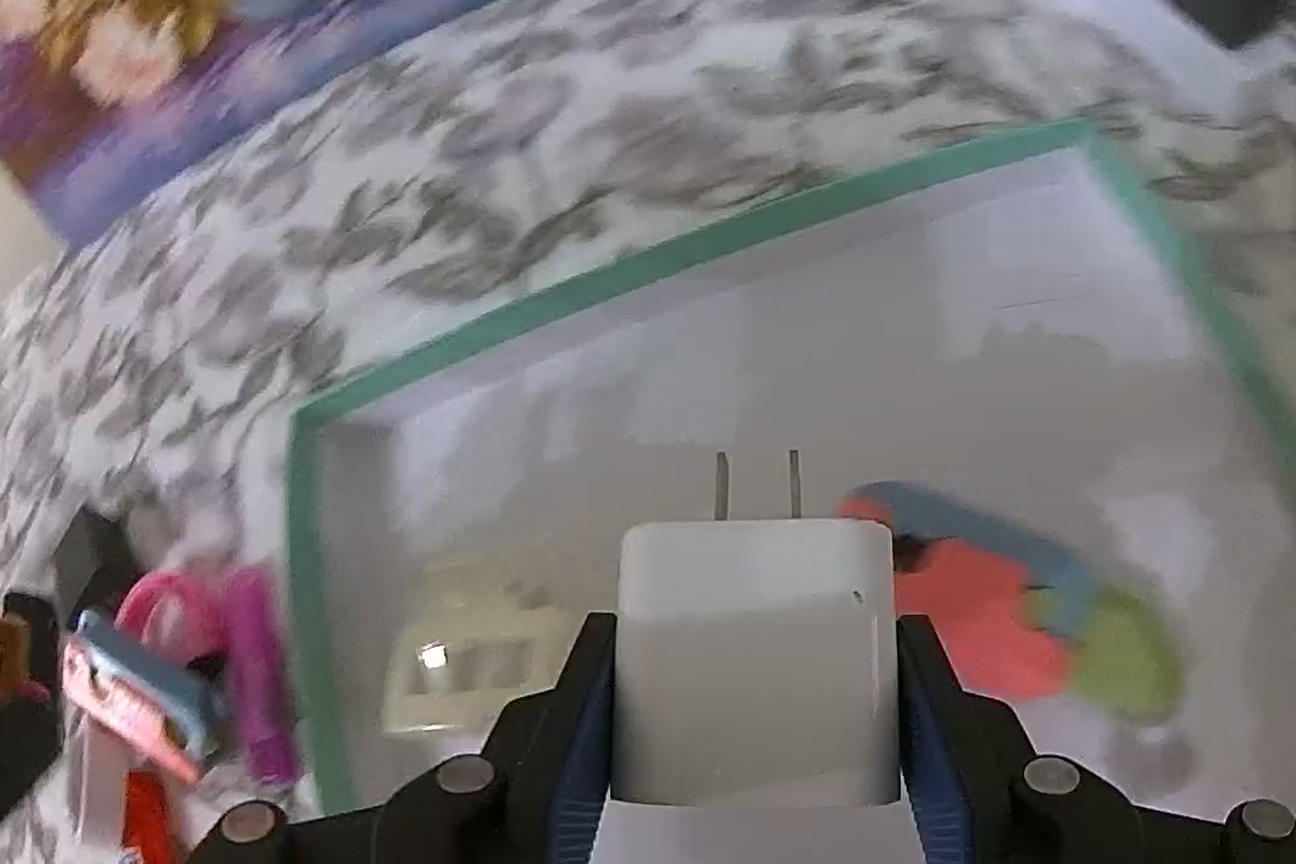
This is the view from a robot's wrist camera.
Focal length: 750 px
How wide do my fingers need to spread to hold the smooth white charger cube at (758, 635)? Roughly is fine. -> 4 centimetres
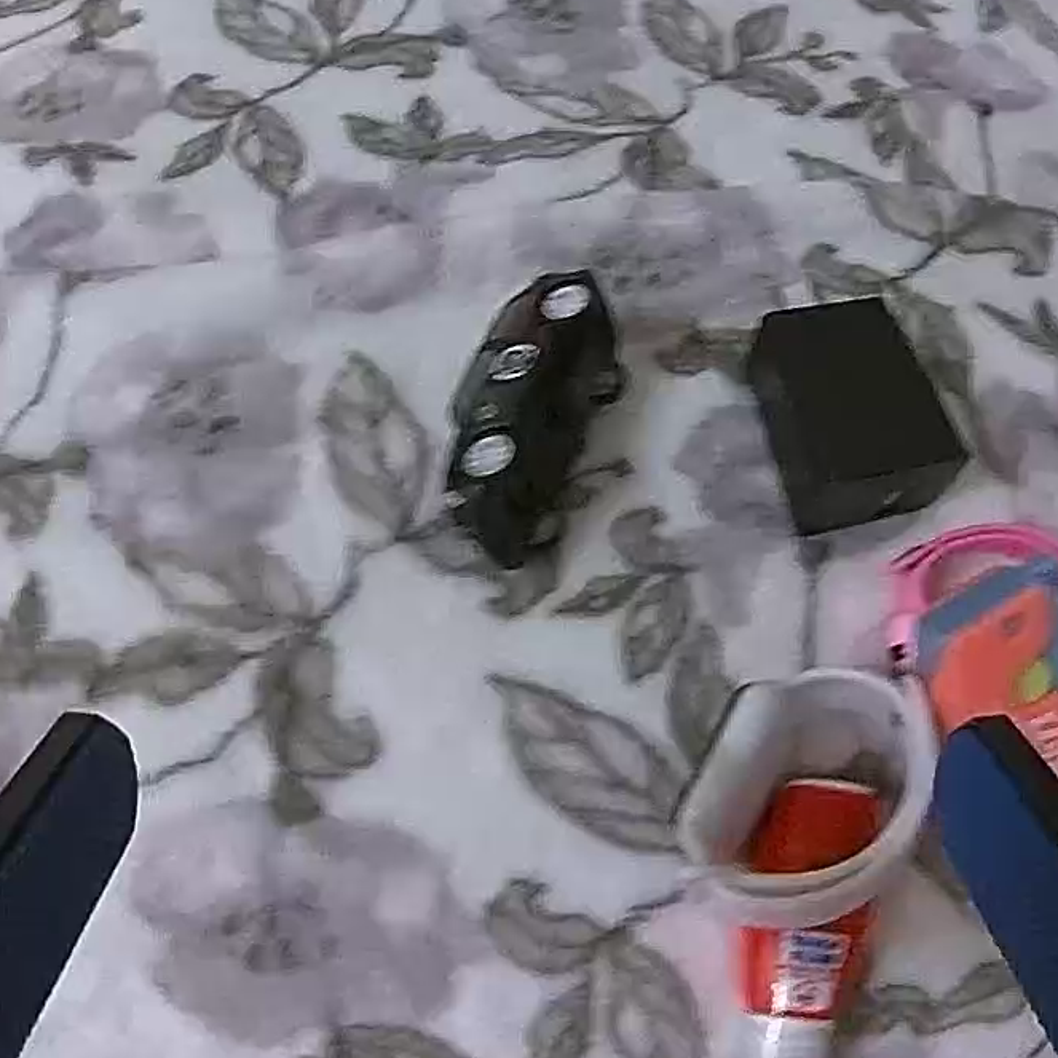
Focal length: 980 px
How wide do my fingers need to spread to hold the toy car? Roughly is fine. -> 3 centimetres
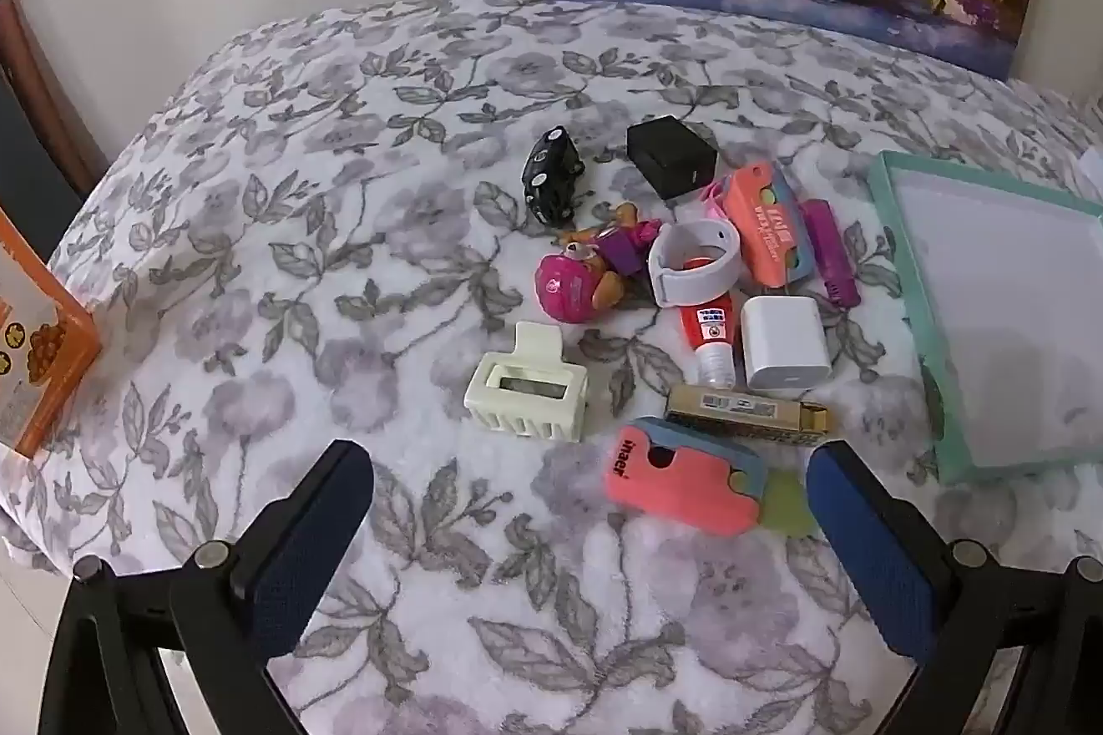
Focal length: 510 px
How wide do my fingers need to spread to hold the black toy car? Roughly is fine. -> 3 centimetres
